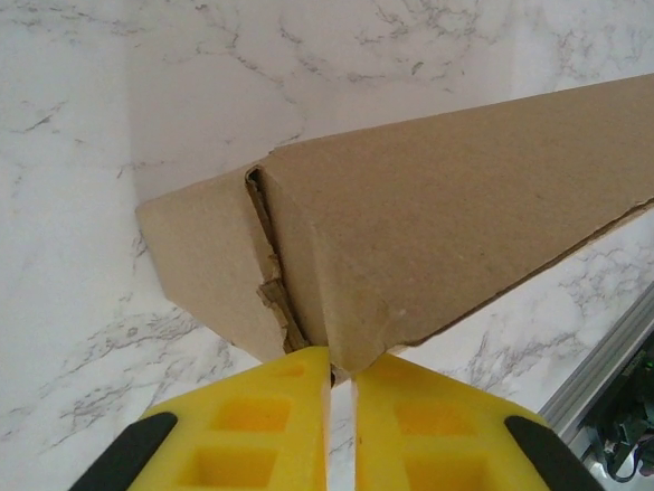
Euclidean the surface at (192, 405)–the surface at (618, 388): 50.7 centimetres
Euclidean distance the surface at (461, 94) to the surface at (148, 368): 29.0 centimetres
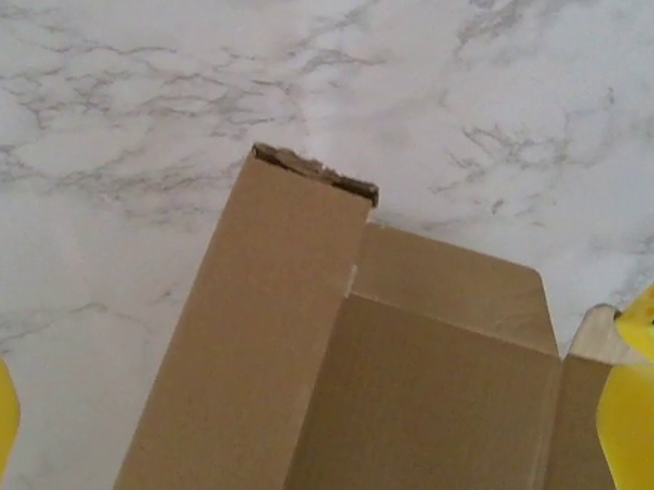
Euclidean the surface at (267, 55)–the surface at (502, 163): 18.9 centimetres
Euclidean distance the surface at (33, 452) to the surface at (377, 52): 34.1 centimetres
